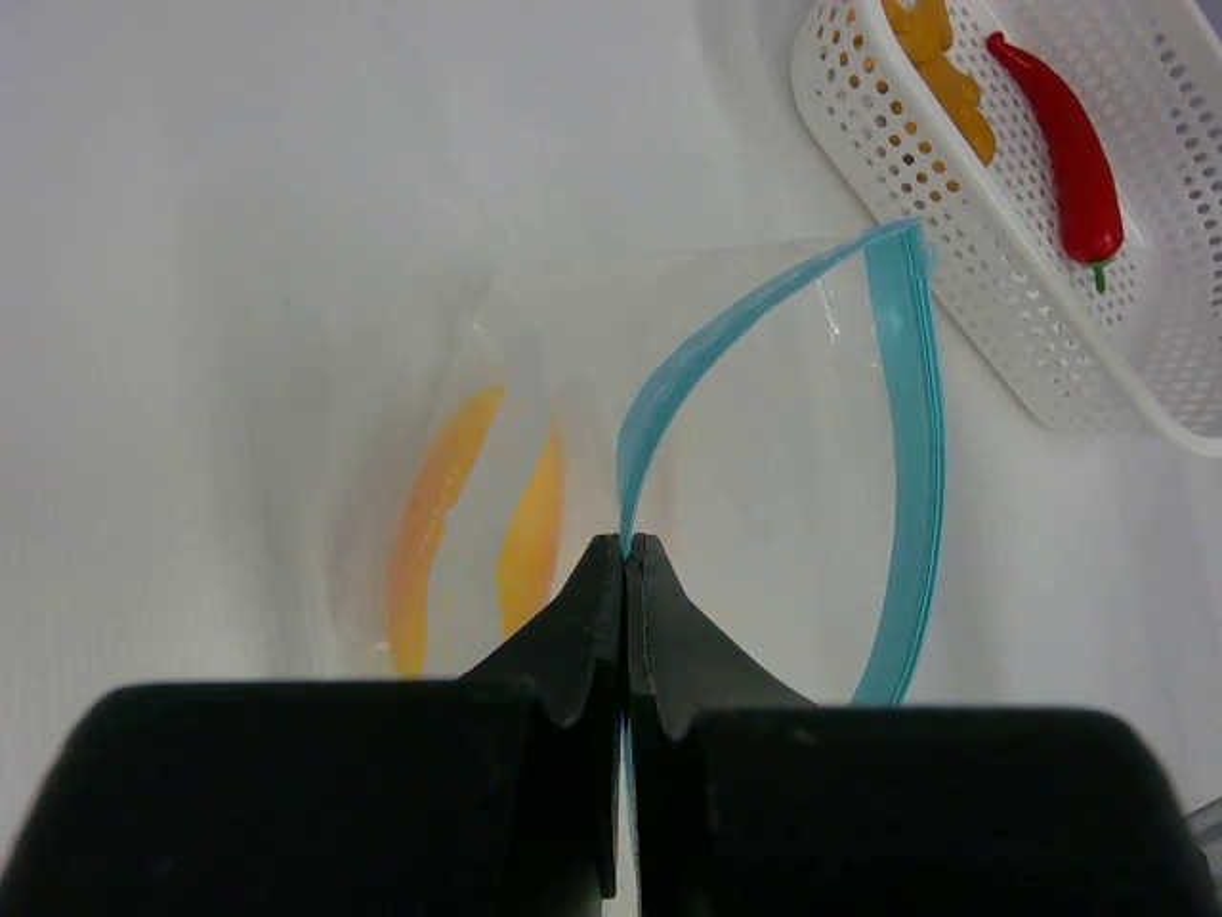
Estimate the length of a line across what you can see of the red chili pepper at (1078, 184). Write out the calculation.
Actual size: about 14.5 cm
Edges: (1028, 52), (1109, 263)
Size in the image = sqrt((1109 - 1028)^2 + (263 - 52)^2) = 226 px
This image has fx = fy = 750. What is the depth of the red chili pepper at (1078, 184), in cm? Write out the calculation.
Depth = focal length * actual size / size in the image = 750 * 14.5 / 226 = 48.1 cm
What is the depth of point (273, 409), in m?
0.284
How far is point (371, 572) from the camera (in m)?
0.291
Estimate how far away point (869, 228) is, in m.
0.417
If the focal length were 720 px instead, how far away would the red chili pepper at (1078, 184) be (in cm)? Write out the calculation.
Depth = focal length * actual size / size in the image = 720 * 14.5 / 226 = 46.2 cm
